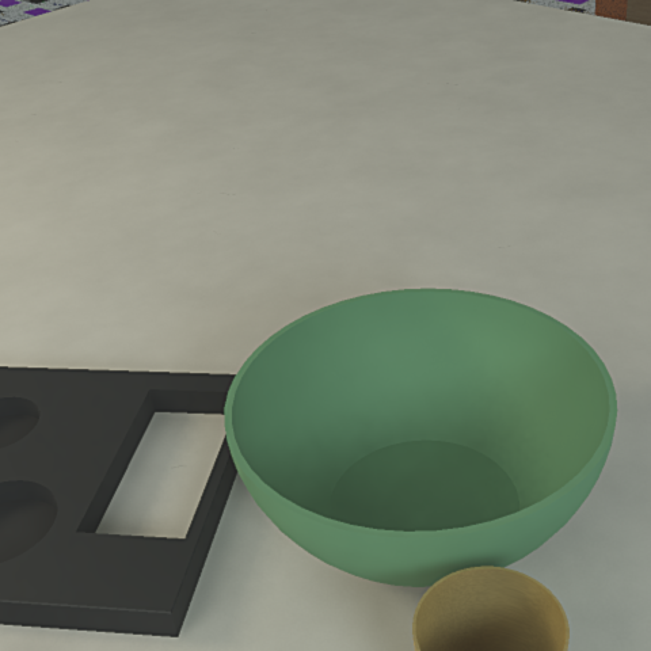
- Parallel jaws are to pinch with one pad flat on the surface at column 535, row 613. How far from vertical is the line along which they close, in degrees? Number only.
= 85
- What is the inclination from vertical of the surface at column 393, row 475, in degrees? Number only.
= 90
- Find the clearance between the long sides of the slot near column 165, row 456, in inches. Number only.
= 1.9
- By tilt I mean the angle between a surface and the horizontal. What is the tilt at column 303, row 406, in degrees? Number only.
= 60
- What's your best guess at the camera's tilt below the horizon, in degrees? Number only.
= 34
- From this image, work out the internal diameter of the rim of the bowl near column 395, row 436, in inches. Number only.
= 6.1
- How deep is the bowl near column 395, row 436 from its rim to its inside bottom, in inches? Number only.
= 2.5
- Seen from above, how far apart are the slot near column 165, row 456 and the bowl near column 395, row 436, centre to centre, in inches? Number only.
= 4.8
